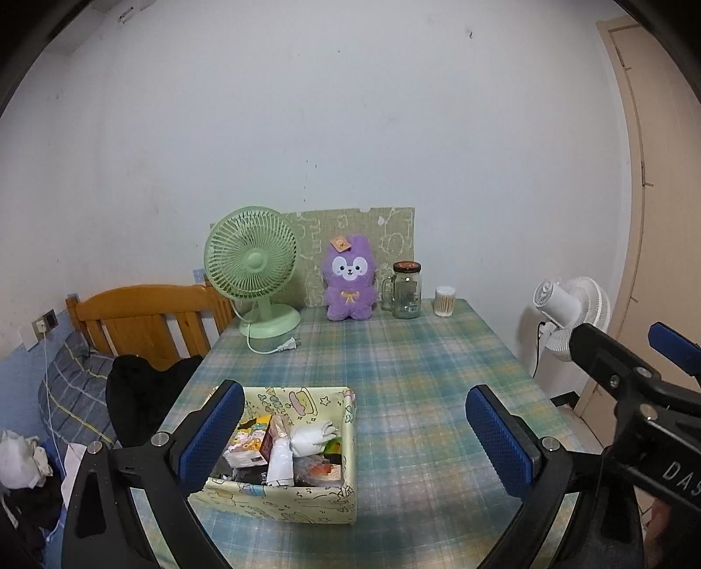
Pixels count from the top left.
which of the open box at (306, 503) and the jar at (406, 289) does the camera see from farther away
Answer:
the jar
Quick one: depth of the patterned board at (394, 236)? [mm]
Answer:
approximately 744 mm
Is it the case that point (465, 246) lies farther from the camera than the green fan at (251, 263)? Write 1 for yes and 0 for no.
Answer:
1
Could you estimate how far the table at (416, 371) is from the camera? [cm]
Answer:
approximately 50.8 cm
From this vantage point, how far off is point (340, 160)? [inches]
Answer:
approximately 25.6 in
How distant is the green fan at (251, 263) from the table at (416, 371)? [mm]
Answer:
approximately 402 mm
